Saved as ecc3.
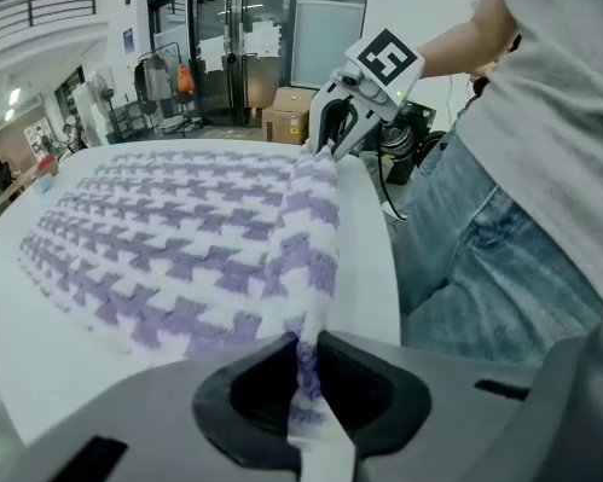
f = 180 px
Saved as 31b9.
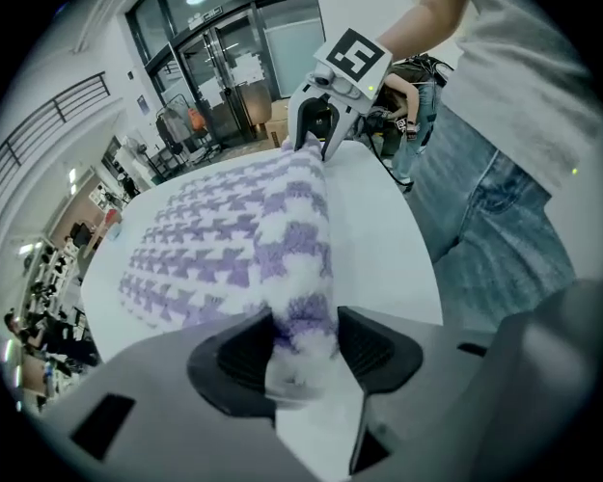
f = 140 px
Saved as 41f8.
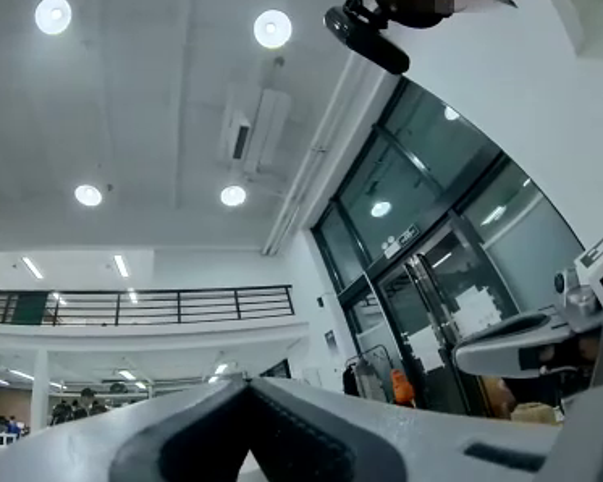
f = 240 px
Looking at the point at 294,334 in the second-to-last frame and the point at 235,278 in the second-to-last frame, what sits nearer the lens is the point at 294,334 in the second-to-last frame.
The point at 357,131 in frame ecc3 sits 21.5 cm from the camera.
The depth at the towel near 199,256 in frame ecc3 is 13.7 cm.
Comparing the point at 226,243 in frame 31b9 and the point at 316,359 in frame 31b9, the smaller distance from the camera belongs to the point at 316,359 in frame 31b9.
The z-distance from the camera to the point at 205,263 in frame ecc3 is 13.3 cm.
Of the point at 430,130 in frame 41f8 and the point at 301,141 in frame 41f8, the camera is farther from the point at 301,141 in frame 41f8.
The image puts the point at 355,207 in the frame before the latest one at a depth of 16.0 cm.
